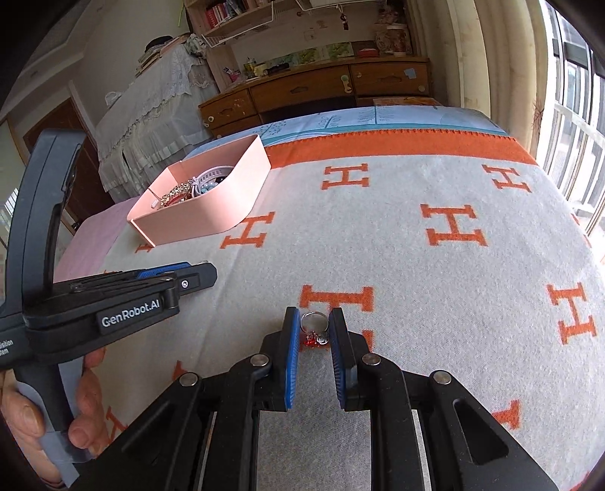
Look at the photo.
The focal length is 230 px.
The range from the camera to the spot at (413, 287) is 132 mm.
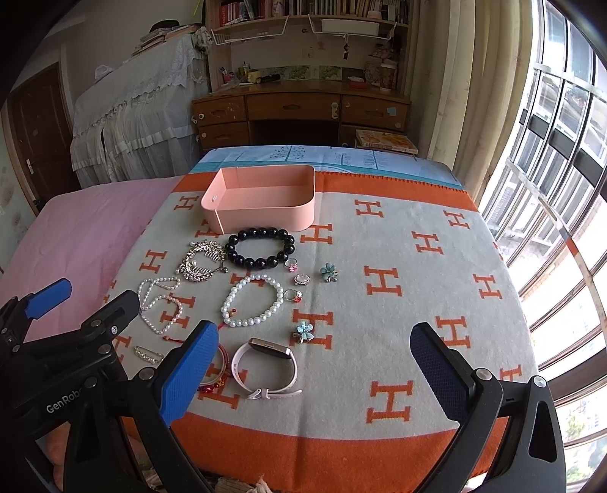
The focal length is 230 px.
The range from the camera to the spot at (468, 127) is 445 mm.
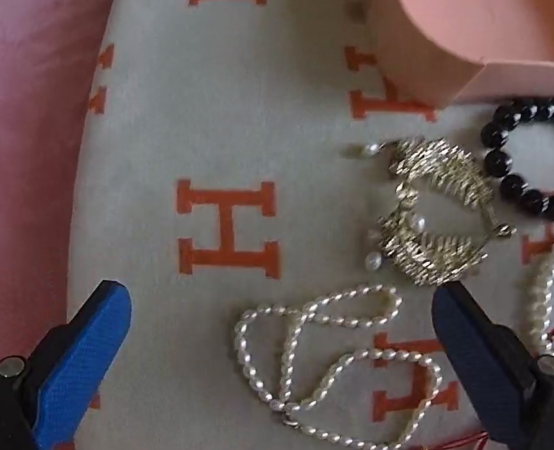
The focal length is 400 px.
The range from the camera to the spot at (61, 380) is 75 mm.
